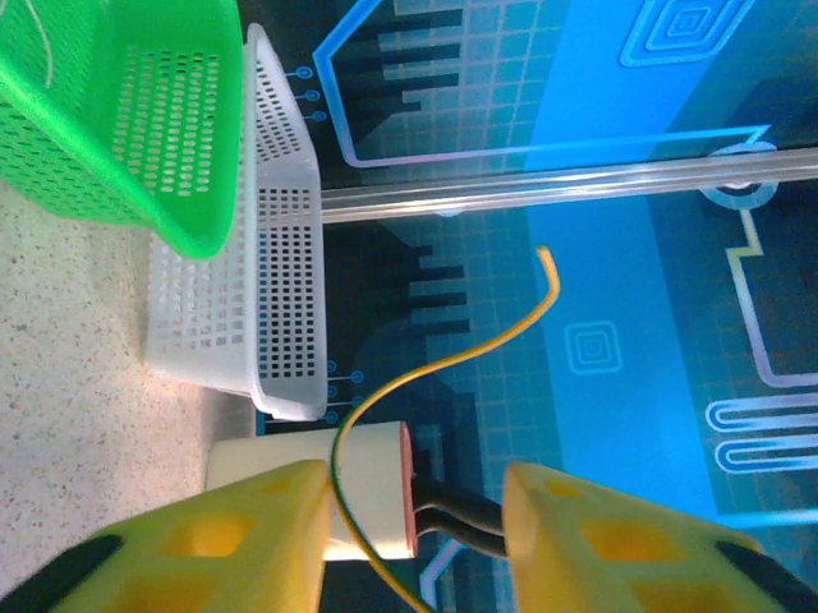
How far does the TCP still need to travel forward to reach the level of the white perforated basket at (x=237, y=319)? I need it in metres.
0.255 metres
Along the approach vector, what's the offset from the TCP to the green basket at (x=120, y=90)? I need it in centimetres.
33.6 centimetres
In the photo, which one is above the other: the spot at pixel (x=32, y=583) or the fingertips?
the fingertips
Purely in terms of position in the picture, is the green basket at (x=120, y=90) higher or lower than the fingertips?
higher
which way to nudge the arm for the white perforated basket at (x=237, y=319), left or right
left
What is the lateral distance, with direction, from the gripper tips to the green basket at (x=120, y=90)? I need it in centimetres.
left by 22.6 centimetres
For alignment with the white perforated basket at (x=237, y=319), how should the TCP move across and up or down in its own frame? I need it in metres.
left by 0.134 metres; down by 0.105 metres
